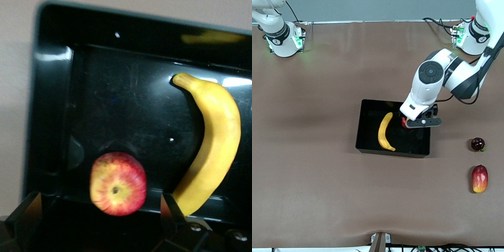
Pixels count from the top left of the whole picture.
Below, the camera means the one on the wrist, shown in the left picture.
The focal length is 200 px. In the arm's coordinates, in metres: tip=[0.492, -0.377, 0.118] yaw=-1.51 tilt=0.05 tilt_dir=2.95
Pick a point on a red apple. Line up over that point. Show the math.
Red apple: pixel (118, 183)
Where the gripper would land: (105, 177)
Offset right in the picture ≈ 0.014 m
Offset up in the picture ≈ -0.007 m
Picture right, in the arm's axes = (cos(yaw), sin(yaw)) = (cos(-1.51), sin(-1.51)) = (0.061, -0.998)
Picture up, in the arm's axes = (-sin(yaw), cos(yaw)) = (0.998, 0.061)
Move = offset right · picture right + offset up · picture up = 0.014 · (0.061, -0.998) + (-0.007) · (0.998, 0.061) = (-0.006, -0.014) m
Target = tip + move = (0.492, -0.377) + (-0.006, -0.014) = (0.486, -0.391) m
Distance to move = √((-0.006)² + (-0.014)²) = 0.015 m
Lined up before the move (within 0.02 m)? 0.015 < 0.02, so yes
